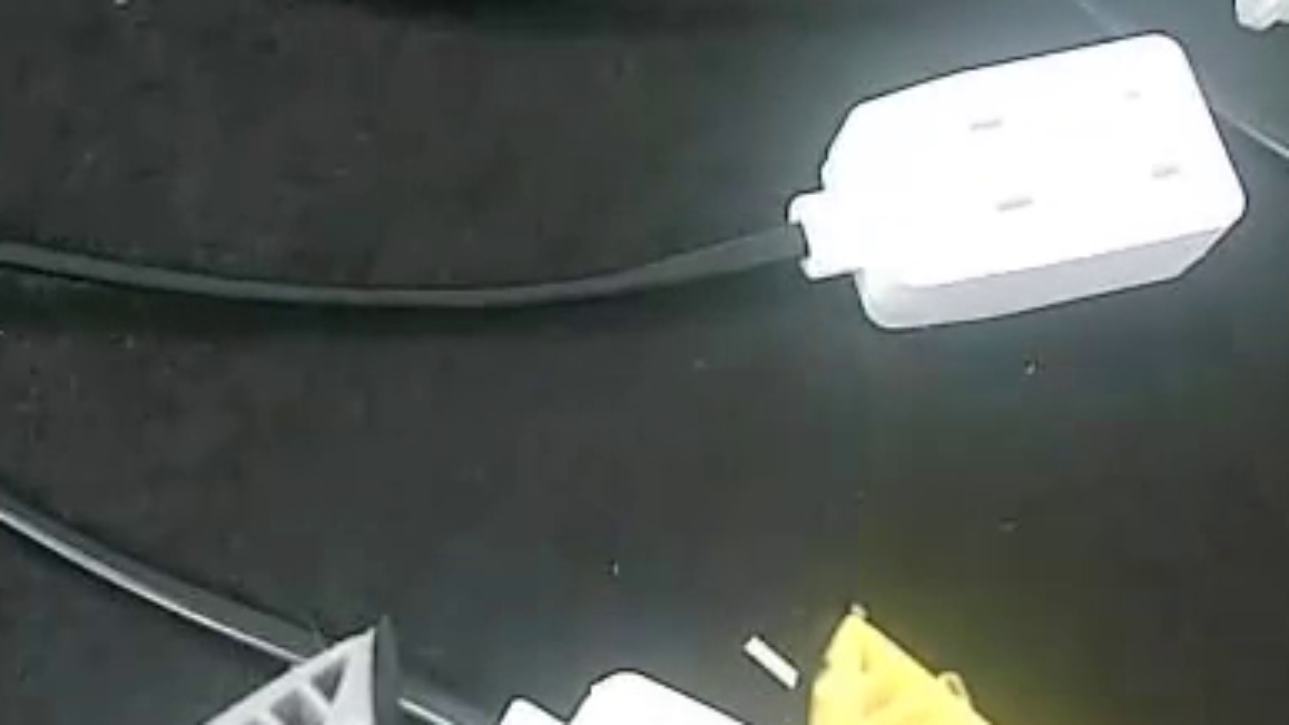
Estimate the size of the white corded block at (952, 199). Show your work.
Physical size: about 5.5 cm
Edges: (806, 231), (1220, 142)
Apparent size = sqrt((1220 - 806)^2 + (231 - 142)^2) = 423 px
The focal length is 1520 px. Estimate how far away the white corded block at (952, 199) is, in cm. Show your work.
Depth = focal length * physical size / apparent size = 1520 * 5.5 / 423 = 19.8 cm
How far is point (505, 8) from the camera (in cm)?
21.7
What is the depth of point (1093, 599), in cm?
20.3
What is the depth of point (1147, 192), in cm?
19.8
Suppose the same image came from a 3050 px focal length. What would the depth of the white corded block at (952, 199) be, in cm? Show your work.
Depth = focal length * physical size / apparent size = 3050 * 5.5 / 423 = 39.7 cm
